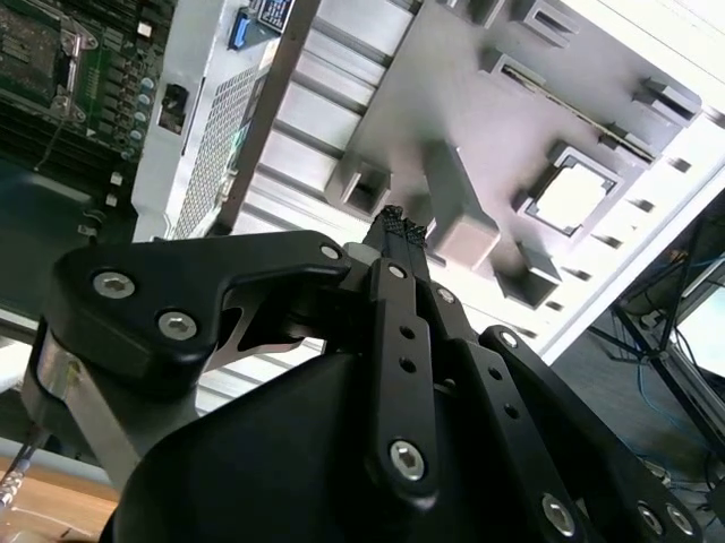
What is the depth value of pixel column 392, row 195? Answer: About 37.8 cm from the camera.
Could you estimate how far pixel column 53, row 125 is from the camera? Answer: Somewhere near 33.8 cm.
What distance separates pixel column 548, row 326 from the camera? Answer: That's 45.1 cm.
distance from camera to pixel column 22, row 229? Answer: About 30.9 cm from the camera.
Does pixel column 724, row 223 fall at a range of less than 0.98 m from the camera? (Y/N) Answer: N.
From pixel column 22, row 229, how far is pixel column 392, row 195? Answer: 27.4 cm
